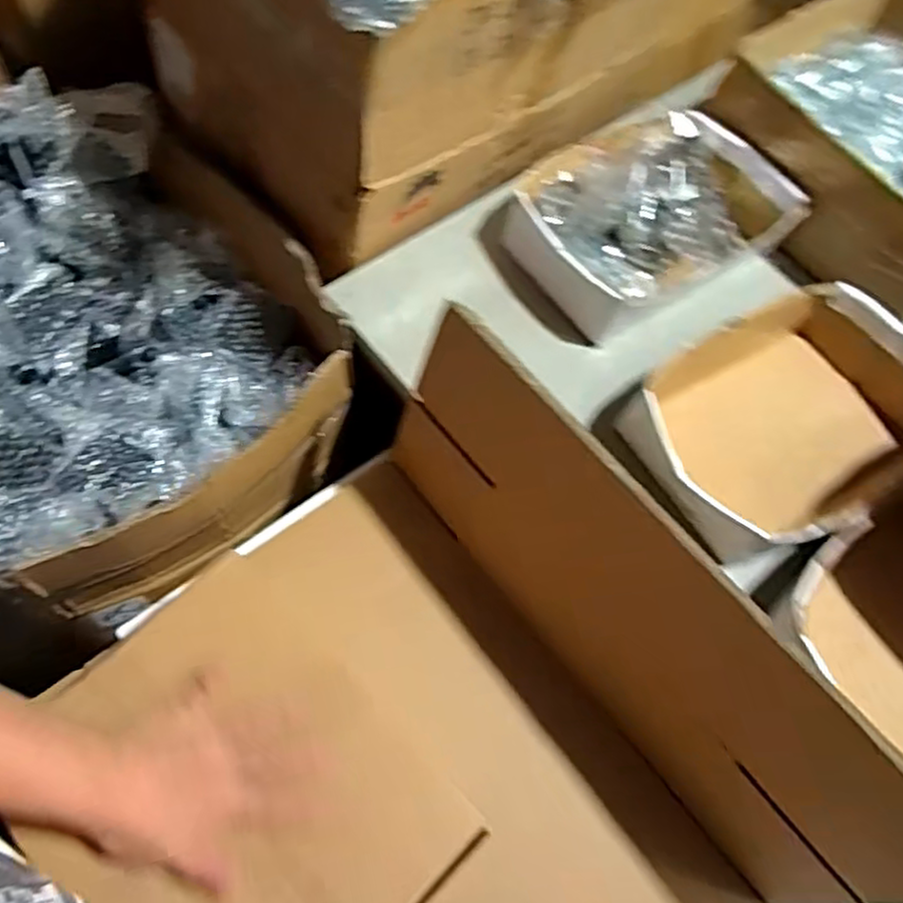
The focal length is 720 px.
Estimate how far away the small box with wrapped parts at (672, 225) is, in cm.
72.4
